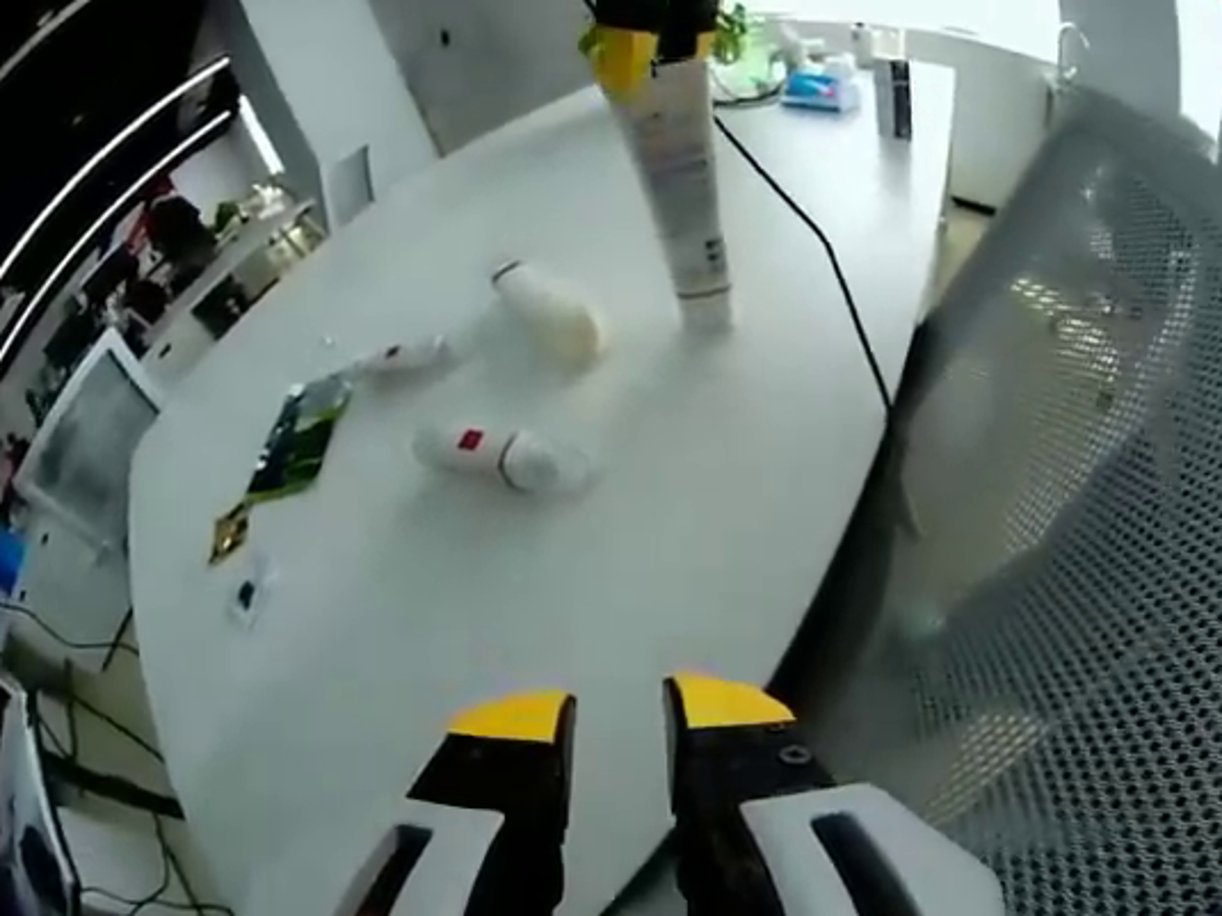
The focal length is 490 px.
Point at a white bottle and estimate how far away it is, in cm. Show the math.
Pixel: (560, 323)
Edge pixels: (531, 330), (571, 290)
Size in the image = √((571 − 531)² + (330 − 290)²) = 57 px
Actual size ≈ 4.2 cm
Depth = focal length × actual size / size in the image = 490 × 4.2 / 57 = 36.1 cm
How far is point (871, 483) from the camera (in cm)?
24.0
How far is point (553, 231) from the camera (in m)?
0.503
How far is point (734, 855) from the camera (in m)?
0.050
